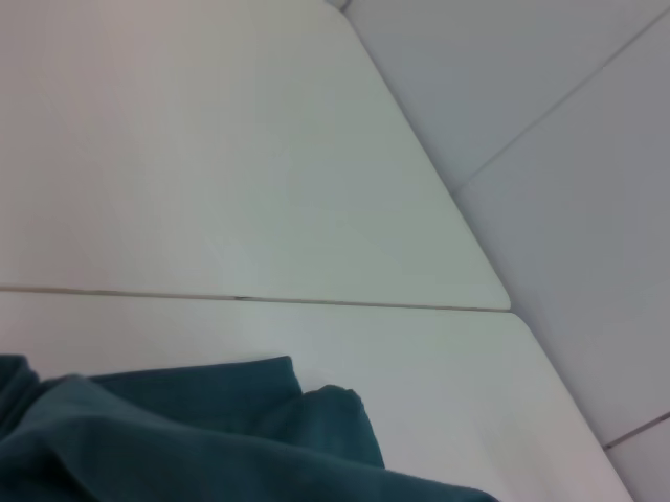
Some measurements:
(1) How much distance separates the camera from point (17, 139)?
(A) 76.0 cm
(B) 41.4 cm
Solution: B
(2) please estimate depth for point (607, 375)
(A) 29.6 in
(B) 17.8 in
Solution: A
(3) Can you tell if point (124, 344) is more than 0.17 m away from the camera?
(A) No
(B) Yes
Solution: B
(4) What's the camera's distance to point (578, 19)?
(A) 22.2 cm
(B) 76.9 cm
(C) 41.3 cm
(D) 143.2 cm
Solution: B
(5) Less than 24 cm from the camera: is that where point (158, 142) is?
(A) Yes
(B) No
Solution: B
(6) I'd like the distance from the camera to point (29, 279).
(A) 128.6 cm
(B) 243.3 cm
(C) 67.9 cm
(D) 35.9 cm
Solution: D
